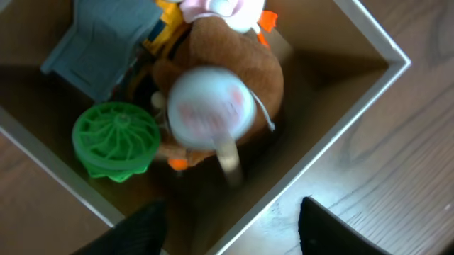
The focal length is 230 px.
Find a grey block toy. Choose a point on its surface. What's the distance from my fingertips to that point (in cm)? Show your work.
Where the fingertips would meet: pixel (226, 209), depth ≈ 9.5 cm
Grey block toy: pixel (90, 59), depth ≈ 15.2 cm
Forward = object depth − fingertip depth = 15.2 − 9.5 = 5.7 cm
Right of the fingertips ≈ -9.1 cm
Down from the fingertips ≈ -8.0 cm
Total distance = √(forward² + right² + down²) = √(5.7² + (-9.1)² + (-8.0)²) = 13.4 cm
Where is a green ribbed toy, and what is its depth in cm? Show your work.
Position in the image: (115, 130)
Opposite edges: (108, 177), (122, 102)
Apparent size = √((122 − 108)² + (177 − 102)²) = 76 px
Physical size ≈ 4.9 cm
Depth = focal length × physical size / apparent size = 230 × 4.9 / 76 = 14.8 cm
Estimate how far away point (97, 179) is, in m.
0.148
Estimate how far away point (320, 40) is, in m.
0.172
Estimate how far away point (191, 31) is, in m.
0.145
